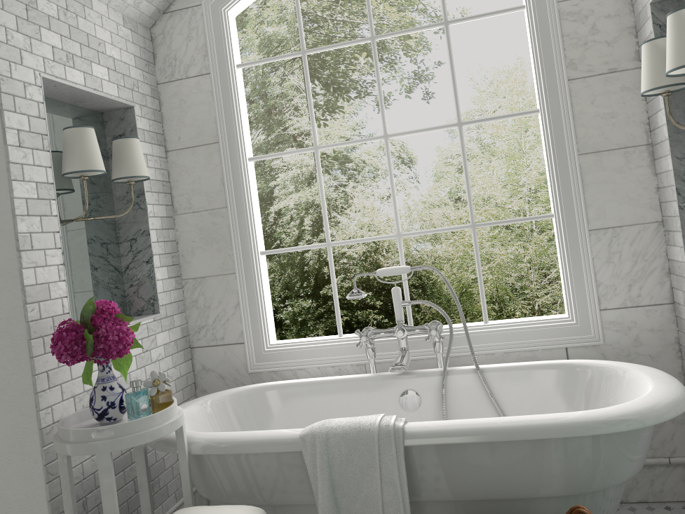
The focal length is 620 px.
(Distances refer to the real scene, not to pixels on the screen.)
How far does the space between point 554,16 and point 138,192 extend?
226 cm

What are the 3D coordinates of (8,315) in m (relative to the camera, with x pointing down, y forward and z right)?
(0.22, 2.34, -1.26)

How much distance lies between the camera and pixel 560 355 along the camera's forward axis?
3.06 m

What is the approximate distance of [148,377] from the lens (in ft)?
10.1

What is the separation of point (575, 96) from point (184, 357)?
7.98ft

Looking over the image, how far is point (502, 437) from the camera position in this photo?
6.72ft

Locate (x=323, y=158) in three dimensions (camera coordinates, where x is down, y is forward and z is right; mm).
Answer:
(-1353, 8506, -261)

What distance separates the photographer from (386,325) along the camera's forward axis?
332 inches

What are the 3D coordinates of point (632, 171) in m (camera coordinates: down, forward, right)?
(-0.40, 2.93, 1.37)

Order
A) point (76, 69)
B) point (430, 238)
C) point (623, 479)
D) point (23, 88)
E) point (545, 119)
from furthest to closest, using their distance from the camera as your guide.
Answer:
point (430, 238) → point (545, 119) → point (76, 69) → point (23, 88) → point (623, 479)

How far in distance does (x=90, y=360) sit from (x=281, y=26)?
286 inches

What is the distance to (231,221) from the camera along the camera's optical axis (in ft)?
11.2

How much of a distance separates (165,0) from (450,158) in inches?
209

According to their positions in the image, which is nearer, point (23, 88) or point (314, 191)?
point (23, 88)

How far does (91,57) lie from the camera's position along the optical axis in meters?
2.88

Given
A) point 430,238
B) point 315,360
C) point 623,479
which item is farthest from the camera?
point 430,238

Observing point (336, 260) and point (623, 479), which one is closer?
point (623, 479)

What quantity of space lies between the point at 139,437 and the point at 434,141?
6.68 metres

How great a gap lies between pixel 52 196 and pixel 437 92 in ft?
20.9

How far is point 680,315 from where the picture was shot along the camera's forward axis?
2861 mm

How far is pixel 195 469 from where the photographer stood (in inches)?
96.8

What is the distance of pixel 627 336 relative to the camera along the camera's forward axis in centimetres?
298

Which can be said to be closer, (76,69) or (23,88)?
(23,88)
